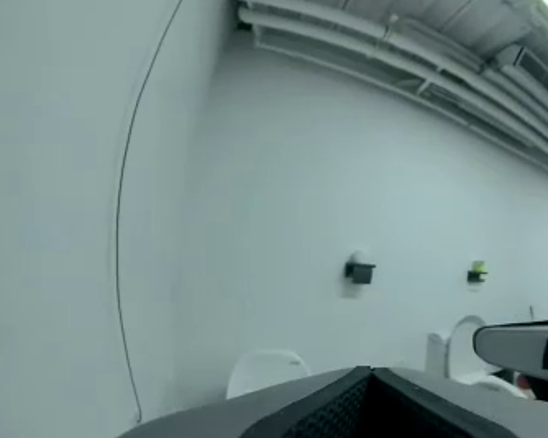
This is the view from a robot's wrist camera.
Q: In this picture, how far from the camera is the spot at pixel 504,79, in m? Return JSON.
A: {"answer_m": 1.25}
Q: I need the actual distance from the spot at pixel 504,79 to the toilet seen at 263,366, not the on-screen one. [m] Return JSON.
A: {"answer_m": 2.56}
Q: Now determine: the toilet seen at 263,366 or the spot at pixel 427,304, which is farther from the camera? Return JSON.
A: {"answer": "spot at pixel 427,304"}
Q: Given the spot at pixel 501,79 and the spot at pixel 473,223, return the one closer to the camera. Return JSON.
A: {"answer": "spot at pixel 501,79"}
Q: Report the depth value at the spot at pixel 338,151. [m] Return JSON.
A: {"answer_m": 1.67}
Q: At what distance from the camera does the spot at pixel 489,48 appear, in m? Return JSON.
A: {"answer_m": 1.28}
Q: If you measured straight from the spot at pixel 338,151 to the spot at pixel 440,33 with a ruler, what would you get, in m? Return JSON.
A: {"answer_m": 1.23}
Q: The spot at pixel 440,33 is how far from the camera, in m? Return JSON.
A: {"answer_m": 1.37}
